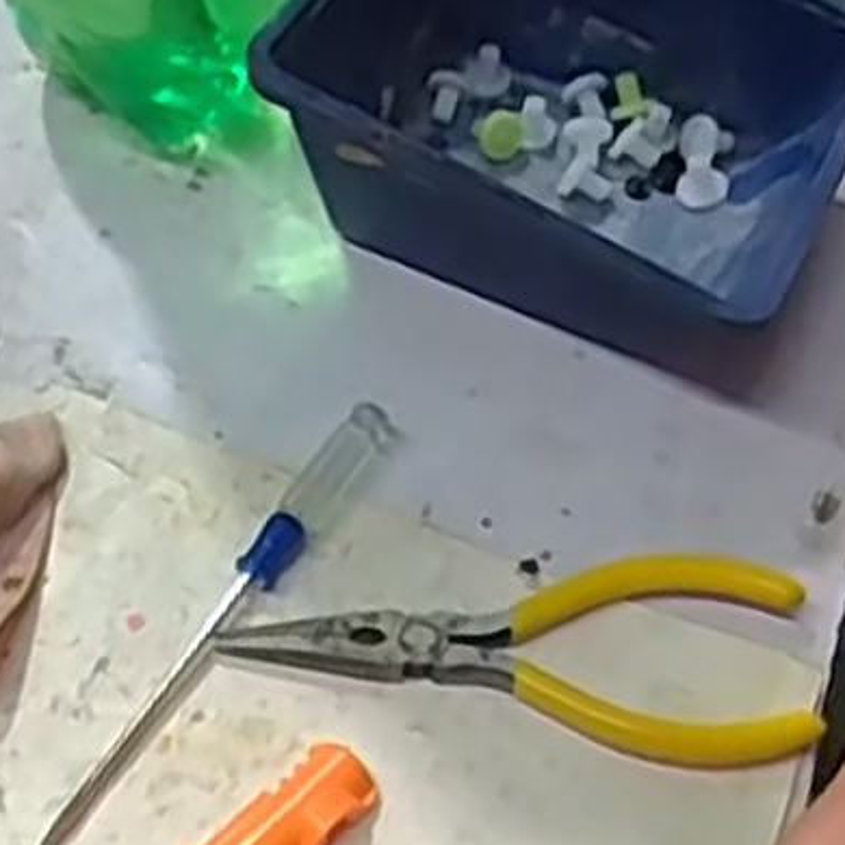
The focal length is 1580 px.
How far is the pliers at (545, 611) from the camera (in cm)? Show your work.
Opposite edges: (215, 638), (825, 726)
Real size across the view ≈ 13.7 cm
Apparent size = √((825 - 215)² + (726 - 638)²) = 616 px
Distance from the camera = focal length × real size / apparent size = 1580 × 13.7 / 616 = 35.1 cm
